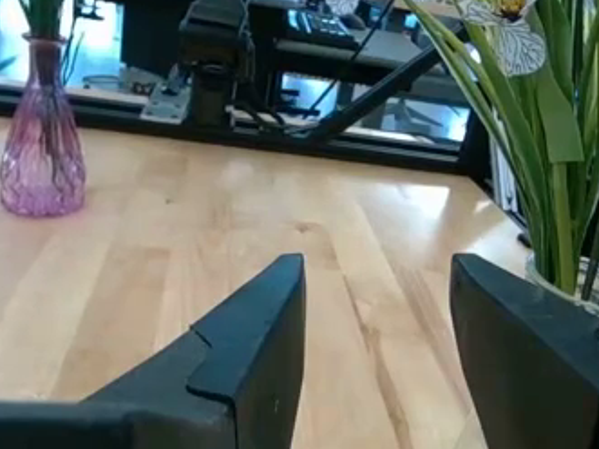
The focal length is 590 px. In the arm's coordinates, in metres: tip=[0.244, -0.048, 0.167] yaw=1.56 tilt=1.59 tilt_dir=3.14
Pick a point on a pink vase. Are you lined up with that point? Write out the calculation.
Pink vase: pixel (40, 145)
Going straight down, the gripper lands: below the image
Error right in the image ≈ -0.232 m
Error up in the image ≈ 0.367 m
Image right, in the arm's axes = (cos(yaw), sin(yaw)) = (cos(1.56), sin(1.56)) = (0.011, 1.000)
Image up, in the arm's axes = (-sin(yaw), cos(yaw)) = (-1.000, 0.011)
Move = error right × image right + error up × image up = -0.232 × (0.011, 1.000) + 0.367 × (-1.000, 0.011) = (-0.370, -0.228) m
Goal = tip + move = (0.244, -0.048) + (-0.370, -0.228) = (-0.126, -0.276) m
Distance to move = √((-0.370)² + (-0.228)²) = 0.435 m
Lined up (within 0.02 m)? 0.435 ≥ 0.02, so no
